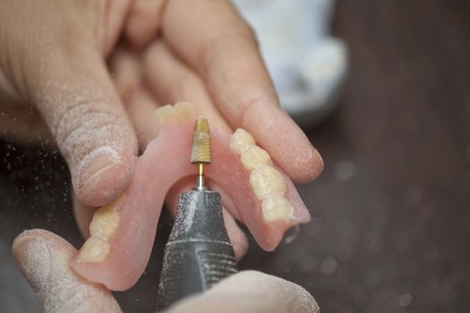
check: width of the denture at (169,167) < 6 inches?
yes

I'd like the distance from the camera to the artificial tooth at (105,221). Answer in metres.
0.257 metres

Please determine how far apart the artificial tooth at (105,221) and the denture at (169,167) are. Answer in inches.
1.0 inches

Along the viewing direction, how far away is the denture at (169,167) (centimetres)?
27.0 centimetres

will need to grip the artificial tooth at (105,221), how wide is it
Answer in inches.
0.3 inches

